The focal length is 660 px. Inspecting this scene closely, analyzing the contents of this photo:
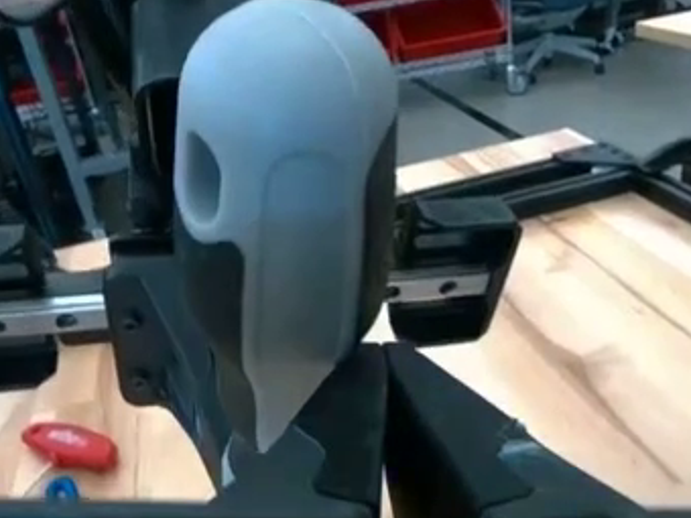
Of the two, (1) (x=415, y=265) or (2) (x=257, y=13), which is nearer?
(2) (x=257, y=13)

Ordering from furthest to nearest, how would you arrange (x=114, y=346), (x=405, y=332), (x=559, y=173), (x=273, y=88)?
(x=559, y=173) > (x=405, y=332) > (x=114, y=346) > (x=273, y=88)

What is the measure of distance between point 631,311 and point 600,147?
0.259 meters

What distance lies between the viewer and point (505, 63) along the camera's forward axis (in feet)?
11.729

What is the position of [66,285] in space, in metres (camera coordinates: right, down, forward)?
(-0.085, 0.008, 0.196)

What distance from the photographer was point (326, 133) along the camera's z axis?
3.52 inches

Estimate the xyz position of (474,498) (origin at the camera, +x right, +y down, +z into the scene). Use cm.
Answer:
(1.2, 2.2, 6.1)

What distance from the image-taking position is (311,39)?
9.0 centimetres

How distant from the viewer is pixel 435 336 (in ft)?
0.801

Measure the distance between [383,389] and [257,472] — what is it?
27mm

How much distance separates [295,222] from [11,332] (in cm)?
13.5

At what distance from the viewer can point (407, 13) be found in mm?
3442

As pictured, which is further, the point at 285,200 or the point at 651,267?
the point at 651,267

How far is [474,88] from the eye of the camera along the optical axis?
3686 millimetres

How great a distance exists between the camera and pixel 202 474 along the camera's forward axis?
38.7cm

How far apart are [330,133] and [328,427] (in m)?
0.039

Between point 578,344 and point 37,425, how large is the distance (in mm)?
361

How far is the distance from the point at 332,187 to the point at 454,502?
4.5cm

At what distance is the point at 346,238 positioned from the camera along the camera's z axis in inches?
3.78

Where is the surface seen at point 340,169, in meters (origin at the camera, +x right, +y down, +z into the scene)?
(-0.001, -0.012, 0.092)

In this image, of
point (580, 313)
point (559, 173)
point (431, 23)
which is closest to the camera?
point (580, 313)

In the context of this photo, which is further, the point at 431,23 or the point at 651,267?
the point at 431,23

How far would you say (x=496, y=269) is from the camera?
0.720 feet
